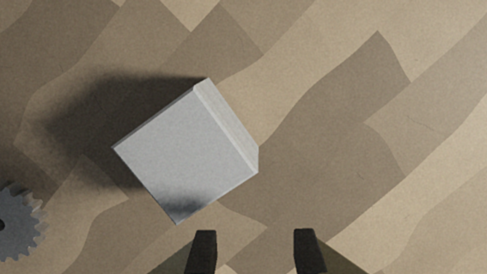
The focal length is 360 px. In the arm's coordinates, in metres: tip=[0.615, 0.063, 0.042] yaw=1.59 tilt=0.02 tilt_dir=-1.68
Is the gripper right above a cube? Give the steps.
Cube: at (190, 152)
Going straight down, the gripper lands at: (257, 172)
Gap right in the image ≈ -0.028 m
Gap up in the image ≈ 0.025 m
Image right, in the arm's axes = (cos(yaw), sin(yaw)) = (cos(1.59), sin(1.59)) = (-0.019, 1.000)
Image up, in the arm's axes = (-sin(yaw), cos(yaw)) = (-1.000, -0.019)
Move = gap right * image right + gap up * image up = -0.028 * (-0.019, 1.000) + 0.025 * (-1.000, -0.019) = (-0.024, -0.028) m
Goal = tip + move = (0.615, 0.063) + (-0.024, -0.028) = (0.591, 0.035) m
Length of the move = sqrt((-0.024)^2 + (-0.028)^2) = 0.037 m
Lined up (within 0.02 m)? 0.037 >= 0.02, so no
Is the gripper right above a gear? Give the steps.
Gear: at (15, 216)
Going straight down, the gripper lands at: (257, 172)
Gap right in the image ≈ -0.135 m
Gap up in the image ≈ -0.022 m
Image right, in the arm's axes = (cos(yaw), sin(yaw)) = (cos(1.59), sin(1.59)) = (-0.019, 1.000)
Image up, in the arm's axes = (-sin(yaw), cos(yaw)) = (-1.000, -0.019)
Move = gap right * image right + gap up * image up = -0.135 * (-0.019, 1.000) + (-0.022) * (-1.000, -0.019) = (0.025, -0.135) m
Goal = tip + move = (0.615, 0.063) + (0.025, -0.135) = (0.640, -0.072) m
Length of the move = sqrt(0.025^2 + (-0.135)^2) = 0.137 m
Lined up (within 0.02 m)? 0.137 >= 0.02, so no
